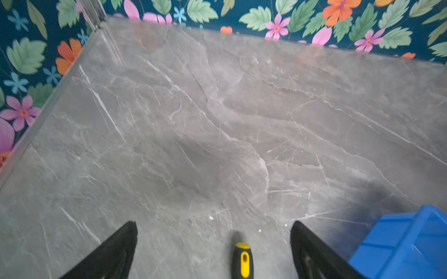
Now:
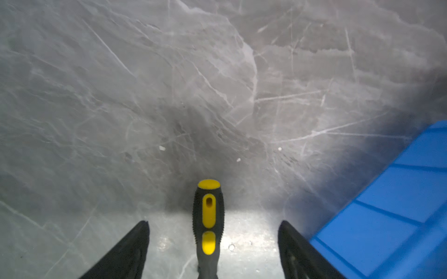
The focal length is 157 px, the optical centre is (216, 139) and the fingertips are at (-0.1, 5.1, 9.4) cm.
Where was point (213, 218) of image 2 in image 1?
[247, 271]
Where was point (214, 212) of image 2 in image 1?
[248, 266]
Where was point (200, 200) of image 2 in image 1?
[239, 256]
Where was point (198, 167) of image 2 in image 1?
[233, 233]
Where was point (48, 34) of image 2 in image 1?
[155, 145]
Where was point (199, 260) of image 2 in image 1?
out of view
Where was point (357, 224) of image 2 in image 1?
out of view
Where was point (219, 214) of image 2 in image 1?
[251, 268]
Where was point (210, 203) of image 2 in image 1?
[245, 259]
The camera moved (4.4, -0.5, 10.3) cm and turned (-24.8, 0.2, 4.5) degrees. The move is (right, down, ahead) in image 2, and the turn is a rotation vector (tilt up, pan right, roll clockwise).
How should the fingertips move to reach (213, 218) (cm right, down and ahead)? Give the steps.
Match in image 1: (247, 271)
Lens distortion: small, but non-square pixels can throw off triangulation
Depth by eye ~ 11.0 cm
Right of the camera ~ -0.2 cm
Down from the camera ~ 5.2 cm
Offset = (right, down, depth) - fingertips = (-0.2, 5.2, 11.0) - (-0.1, 5.1, 9.4) = (-0.1, 0.1, 1.6) cm
Would the fingertips close on that exact spot? maybe
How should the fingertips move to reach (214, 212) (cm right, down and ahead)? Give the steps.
Match in image 1: (248, 266)
Lens distortion: small, but non-square pixels can throw off triangulation
Depth by eye ~ 11.1 cm
Right of the camera ~ -0.2 cm
Down from the camera ~ 4.8 cm
Offset = (right, down, depth) - fingertips = (-0.2, 4.8, 11.1) - (-0.1, 5.1, 9.4) = (-0.1, -0.3, 1.7) cm
Would the fingertips close on that exact spot? no
